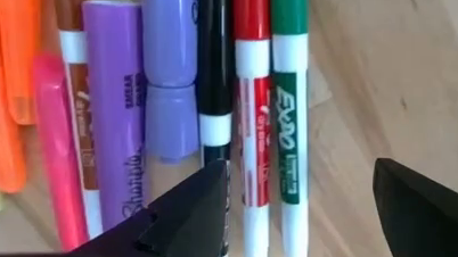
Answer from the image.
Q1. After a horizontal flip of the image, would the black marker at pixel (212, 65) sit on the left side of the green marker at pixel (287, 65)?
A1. no

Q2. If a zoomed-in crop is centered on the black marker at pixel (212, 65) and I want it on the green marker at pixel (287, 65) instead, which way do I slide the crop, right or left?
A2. right

